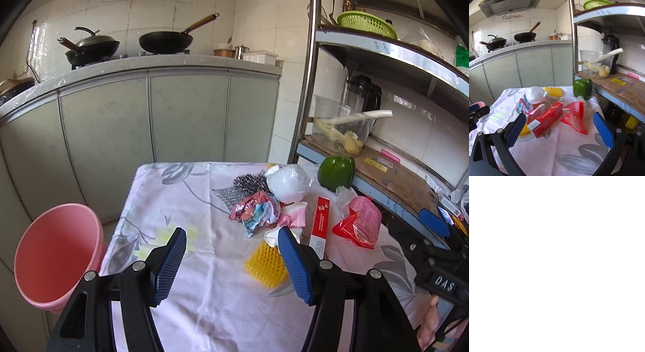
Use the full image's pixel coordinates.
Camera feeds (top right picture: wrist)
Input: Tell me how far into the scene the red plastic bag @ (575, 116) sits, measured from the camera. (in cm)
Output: 19.6 centimeters
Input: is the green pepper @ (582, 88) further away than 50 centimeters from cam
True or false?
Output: false
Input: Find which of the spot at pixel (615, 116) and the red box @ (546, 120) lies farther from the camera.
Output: the spot at pixel (615, 116)
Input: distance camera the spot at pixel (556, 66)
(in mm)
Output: 978 millimeters
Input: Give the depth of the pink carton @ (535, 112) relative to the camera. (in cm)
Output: 24.1 centimeters
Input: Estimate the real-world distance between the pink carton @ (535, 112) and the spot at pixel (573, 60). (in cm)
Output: 41.6 centimeters
